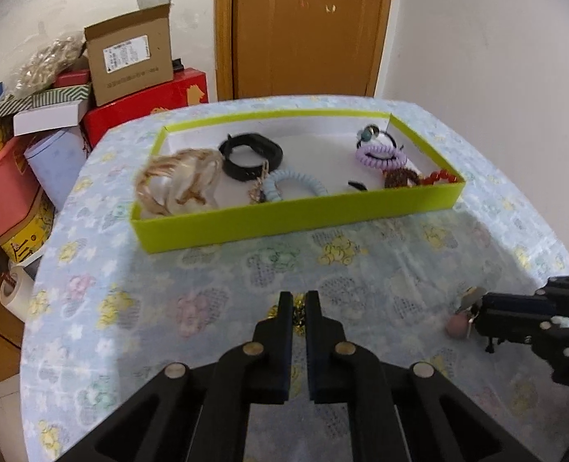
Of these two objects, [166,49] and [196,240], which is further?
[166,49]

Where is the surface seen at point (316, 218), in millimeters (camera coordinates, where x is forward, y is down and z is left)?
(177, -9, -23)

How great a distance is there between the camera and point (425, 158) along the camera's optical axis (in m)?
0.240

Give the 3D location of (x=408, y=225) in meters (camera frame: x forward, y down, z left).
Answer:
(0.192, -0.005, -0.103)

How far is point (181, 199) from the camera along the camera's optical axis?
15.4 cm

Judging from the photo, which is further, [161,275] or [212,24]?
[212,24]

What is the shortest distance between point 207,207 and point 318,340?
0.133m

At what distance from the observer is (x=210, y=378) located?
69 millimetres

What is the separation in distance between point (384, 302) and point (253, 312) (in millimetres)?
81

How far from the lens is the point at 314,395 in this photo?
6.7 centimetres

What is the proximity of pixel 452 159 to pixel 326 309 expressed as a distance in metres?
0.290

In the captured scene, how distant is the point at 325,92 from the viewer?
3.598 ft

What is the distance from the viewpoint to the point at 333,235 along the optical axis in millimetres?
183

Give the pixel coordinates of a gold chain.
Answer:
(299, 314)

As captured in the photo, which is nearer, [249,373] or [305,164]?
[249,373]

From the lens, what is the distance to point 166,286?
5.87 inches

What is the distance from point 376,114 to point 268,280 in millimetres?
252

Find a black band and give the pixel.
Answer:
(252, 156)

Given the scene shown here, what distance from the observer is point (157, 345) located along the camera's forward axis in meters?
0.122

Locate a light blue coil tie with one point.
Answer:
(294,183)

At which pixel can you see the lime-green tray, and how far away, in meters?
(301, 218), 0.173 meters

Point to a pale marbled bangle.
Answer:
[177, 185]

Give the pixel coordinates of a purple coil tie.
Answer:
(379, 154)
